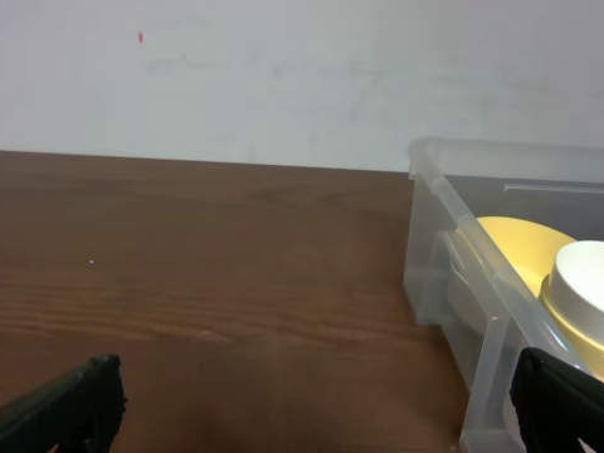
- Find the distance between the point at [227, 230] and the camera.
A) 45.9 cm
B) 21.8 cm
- A) 45.9 cm
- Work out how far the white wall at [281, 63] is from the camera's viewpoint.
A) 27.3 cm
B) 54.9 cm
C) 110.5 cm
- B) 54.9 cm
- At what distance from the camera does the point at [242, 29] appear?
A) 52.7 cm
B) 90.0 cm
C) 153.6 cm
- A) 52.7 cm
